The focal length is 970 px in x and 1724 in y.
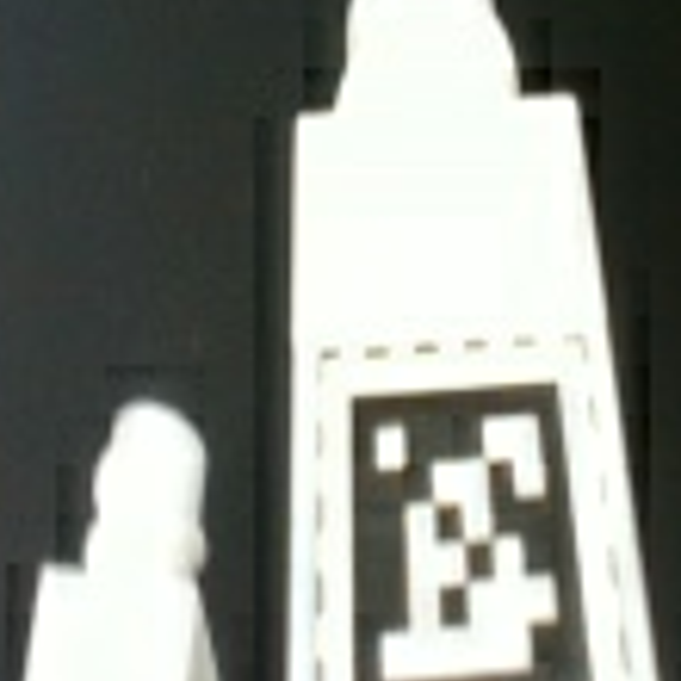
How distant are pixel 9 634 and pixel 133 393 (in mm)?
42

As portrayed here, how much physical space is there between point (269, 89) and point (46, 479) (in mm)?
84

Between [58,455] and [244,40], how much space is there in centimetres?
8.4

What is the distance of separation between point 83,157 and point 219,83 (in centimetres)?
3.8

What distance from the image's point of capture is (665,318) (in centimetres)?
24.7

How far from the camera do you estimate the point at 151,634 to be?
0.195 meters

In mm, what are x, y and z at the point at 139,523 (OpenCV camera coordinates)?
(-42, 21, 206)

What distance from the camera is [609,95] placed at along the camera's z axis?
0.269 metres

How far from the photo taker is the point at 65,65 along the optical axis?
0.277 meters

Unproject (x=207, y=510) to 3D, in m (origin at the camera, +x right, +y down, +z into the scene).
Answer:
(-0.031, 0.023, 0.234)

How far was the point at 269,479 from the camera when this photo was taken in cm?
23.6

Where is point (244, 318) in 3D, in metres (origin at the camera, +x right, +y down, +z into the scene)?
(-0.024, -0.003, 0.250)

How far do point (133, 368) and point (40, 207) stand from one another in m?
0.039

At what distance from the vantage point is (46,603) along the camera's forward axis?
0.647ft

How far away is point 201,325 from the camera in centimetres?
24.9

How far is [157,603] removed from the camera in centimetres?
19.7

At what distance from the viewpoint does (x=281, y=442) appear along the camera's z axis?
239mm
